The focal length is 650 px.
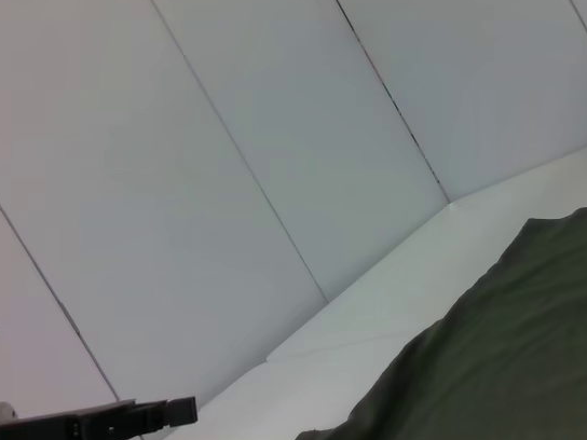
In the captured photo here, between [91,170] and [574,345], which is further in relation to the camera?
[91,170]

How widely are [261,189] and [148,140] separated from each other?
0.680 feet

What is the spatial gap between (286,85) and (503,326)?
2.394 ft

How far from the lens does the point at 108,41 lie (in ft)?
3.40

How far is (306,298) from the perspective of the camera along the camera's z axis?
3.606 feet

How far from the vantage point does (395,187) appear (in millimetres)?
1272

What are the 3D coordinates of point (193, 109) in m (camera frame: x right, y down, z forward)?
(-0.166, -0.184, 1.085)

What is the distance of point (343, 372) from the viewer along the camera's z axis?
2.381 feet

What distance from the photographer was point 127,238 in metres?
0.96

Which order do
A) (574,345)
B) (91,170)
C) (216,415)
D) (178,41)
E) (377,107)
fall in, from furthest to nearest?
(377,107), (178,41), (91,170), (216,415), (574,345)

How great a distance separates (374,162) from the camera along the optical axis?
49.70 inches

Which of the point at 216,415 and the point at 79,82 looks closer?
the point at 216,415

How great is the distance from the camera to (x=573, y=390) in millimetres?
427

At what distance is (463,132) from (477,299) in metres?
0.65

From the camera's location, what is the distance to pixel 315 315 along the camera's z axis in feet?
3.54

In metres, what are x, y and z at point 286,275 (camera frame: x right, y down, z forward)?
(-0.012, 0.093, 1.090)

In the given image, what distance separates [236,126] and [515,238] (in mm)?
529

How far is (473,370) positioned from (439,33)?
81.0 cm

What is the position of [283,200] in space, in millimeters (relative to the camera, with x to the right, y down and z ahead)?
(-18, -35, 1130)

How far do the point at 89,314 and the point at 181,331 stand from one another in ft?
0.45

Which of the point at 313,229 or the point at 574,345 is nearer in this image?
the point at 574,345

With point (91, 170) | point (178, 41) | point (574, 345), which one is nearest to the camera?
point (574, 345)

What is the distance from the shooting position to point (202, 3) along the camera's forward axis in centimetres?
115.1
